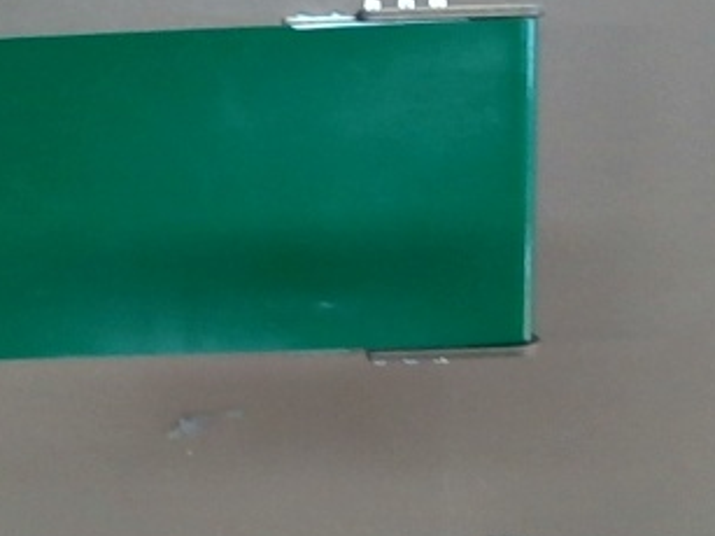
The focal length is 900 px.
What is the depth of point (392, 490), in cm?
50.9
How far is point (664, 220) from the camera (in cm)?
47.5
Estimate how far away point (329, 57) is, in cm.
39.3
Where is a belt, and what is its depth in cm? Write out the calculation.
Position in the image: (26, 194)
Endpoints: (33, 39), (41, 358)
Size in the image = √((41 − 33)² + (358 − 39)²) = 319 px
Actual size ≈ 14.6 cm
Depth = focal length × actual size / size in the image = 900 × 14.6 / 319 = 41.2 cm
